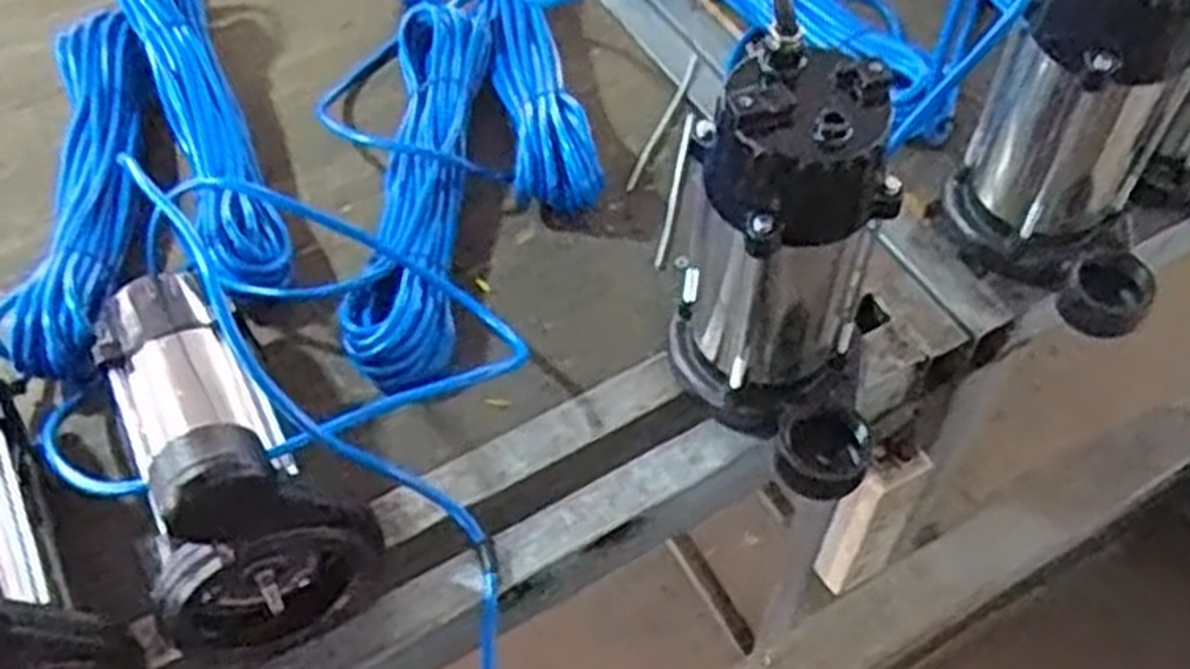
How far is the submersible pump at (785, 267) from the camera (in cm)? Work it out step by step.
Edge pixels: (843, 53), (788, 491)
Actual size ≈ 24.9 cm
Size in pixels = √((843 − 788)² + (491 − 53)²) = 441 px
Focal length ≈ 1100 px
Depth = focal length × actual size / size in pixels = 1100 × 24.9 / 441 = 62.1 cm
